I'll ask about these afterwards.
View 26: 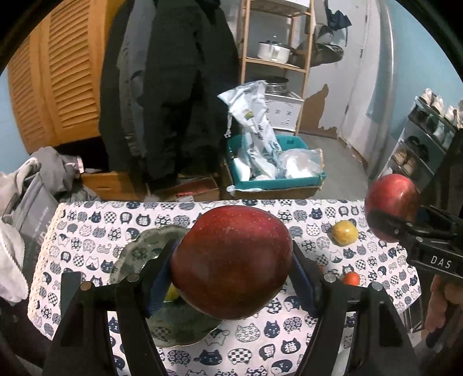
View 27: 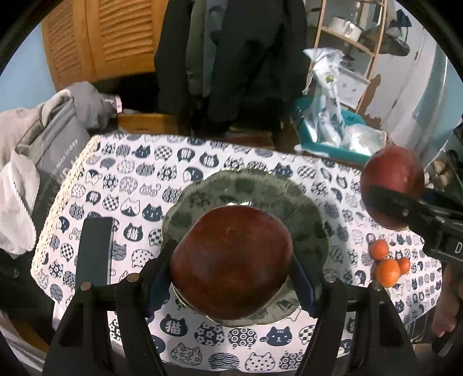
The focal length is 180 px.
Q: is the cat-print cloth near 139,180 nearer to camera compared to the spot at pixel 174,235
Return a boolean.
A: False
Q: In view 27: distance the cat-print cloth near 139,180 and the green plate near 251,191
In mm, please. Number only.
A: 225
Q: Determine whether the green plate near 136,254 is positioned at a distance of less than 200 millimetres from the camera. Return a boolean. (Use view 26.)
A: False
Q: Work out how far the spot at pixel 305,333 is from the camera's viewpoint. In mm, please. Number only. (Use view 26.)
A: 240
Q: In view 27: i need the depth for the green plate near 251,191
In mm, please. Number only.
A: 331
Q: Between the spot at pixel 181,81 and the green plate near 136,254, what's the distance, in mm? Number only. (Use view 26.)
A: 470
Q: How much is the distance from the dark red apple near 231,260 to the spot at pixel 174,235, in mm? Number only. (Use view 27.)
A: 229
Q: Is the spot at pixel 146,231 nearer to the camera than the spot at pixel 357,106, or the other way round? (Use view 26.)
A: spot at pixel 146,231
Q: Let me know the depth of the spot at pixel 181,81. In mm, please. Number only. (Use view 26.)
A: 419
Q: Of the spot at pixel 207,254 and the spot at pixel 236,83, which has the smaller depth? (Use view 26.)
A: spot at pixel 207,254
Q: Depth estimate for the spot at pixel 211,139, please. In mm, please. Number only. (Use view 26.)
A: 605
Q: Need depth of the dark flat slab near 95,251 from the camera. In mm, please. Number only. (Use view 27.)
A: 231
